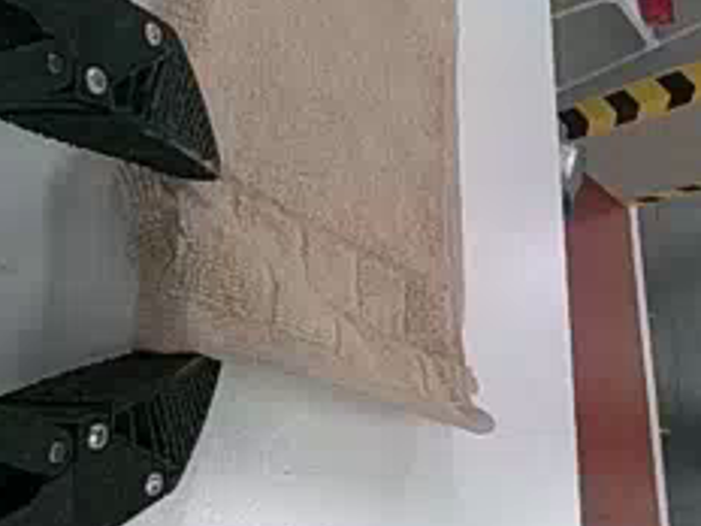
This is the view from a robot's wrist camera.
sensor-to-spot at (693, 279) distance: 3.66 meters.
real distance the spot at (699, 394) to the spot at (699, 237): 1.15 meters.
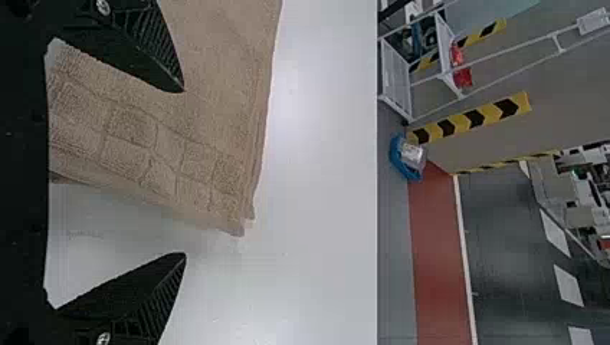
sensor-to-spot at (590, 295) distance: 6.74 meters.
real distance the spot at (495, 243) to the spot at (590, 295): 5.70 meters.
